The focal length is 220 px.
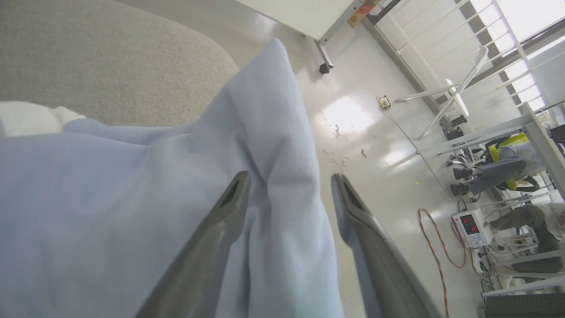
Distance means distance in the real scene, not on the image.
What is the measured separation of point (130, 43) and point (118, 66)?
4.0cm

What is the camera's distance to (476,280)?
4.852 feet

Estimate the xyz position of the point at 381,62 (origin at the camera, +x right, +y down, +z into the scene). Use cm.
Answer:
(100.1, -98.0, 220.9)

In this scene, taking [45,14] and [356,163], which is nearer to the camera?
[45,14]

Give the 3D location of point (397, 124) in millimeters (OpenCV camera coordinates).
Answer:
(916, -270, 1740)

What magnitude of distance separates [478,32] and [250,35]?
2711 mm

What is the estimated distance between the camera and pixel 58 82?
16.5 centimetres

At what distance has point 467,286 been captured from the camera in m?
1.38

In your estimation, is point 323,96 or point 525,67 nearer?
point 323,96

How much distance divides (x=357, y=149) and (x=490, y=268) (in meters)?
1.65

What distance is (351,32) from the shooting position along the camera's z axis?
79.53 inches

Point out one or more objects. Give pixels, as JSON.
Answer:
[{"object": "orange cable", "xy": [440, 237]}]

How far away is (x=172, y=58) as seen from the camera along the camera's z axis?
25.4cm

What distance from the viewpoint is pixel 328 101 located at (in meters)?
1.23

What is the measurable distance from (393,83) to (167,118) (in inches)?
94.04

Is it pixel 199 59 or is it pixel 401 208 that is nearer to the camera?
pixel 199 59

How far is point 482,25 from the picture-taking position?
2219mm

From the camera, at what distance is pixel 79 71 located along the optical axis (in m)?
0.18
